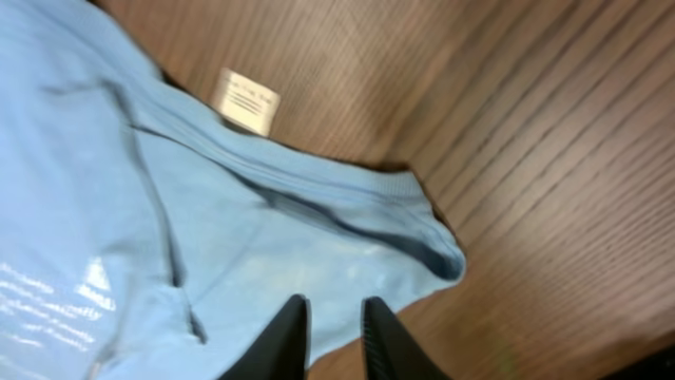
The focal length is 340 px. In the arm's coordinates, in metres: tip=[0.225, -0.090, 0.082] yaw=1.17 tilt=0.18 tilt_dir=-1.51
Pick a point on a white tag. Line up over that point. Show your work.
White tag: pixel (247, 101)
Spot straight below the gripper: (363, 174)
Error right in the image: about -0.058 m
Error up in the image: about 0.033 m
Image right, in the arm's axes = (cos(yaw), sin(yaw)) = (cos(1.17), sin(1.17)) = (0.390, 0.921)
Image up, in the arm's axes = (-sin(yaw), cos(yaw)) = (-0.921, 0.390)
Move = error right * image right + error up * image up = -0.058 * (0.390, 0.921) + 0.033 * (-0.921, 0.390) = (-0.053, -0.041) m
Target = tip + move = (0.225, -0.090) + (-0.053, -0.041) = (0.172, -0.131) m
Distance to move = sqrt((-0.053)^2 + (-0.041)^2) = 0.067 m
Lined up already (within 0.02 m)? 0.067 >= 0.02, so no
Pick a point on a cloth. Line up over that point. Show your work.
Cloth: pixel (176, 222)
Spot straight below the gripper: (363, 174)
Error right in the image: about -0.112 m
Error up in the image: about -0.042 m
Image right, in the arm's axes = (cos(yaw), sin(yaw)) = (cos(1.17), sin(1.17)) = (0.390, 0.921)
Image up, in the arm's axes = (-sin(yaw), cos(yaw)) = (-0.921, 0.390)
Move = error right * image right + error up * image up = -0.112 * (0.390, 0.921) + (-0.042) * (-0.921, 0.390) = (-0.005, -0.120) m
Target = tip + move = (0.225, -0.090) + (-0.005, -0.120) = (0.220, -0.210) m
Distance to move = sqrt((-0.005)^2 + (-0.120)^2) = 0.120 m
Lined up already (within 0.02 m)? 0.120 >= 0.02, so no
